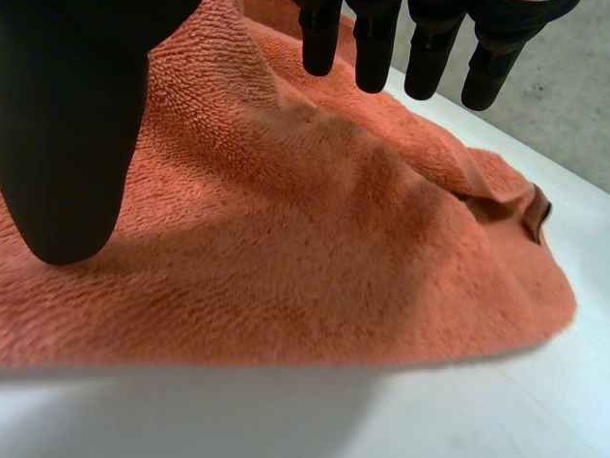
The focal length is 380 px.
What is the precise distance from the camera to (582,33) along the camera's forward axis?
525mm

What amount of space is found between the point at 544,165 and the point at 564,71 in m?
0.145

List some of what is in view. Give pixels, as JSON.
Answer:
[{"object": "towel", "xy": [286, 240]}, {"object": "small tag", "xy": [537, 214]}]

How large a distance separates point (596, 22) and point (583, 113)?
4.64 inches

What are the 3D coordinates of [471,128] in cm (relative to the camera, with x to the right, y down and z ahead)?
(23.5, -14.1, 53.5)

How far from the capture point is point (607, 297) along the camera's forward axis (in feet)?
0.831

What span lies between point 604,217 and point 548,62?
26.8cm

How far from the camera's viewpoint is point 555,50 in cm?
54.7

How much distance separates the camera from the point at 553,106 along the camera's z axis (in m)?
0.567

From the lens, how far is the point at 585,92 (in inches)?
21.29

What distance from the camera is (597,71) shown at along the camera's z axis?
0.526 metres

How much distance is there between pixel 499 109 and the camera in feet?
2.003

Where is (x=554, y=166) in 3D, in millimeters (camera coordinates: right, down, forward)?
(368, -92, 558)

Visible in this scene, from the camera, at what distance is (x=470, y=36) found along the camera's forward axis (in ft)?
1.980

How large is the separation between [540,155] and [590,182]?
0.079 m
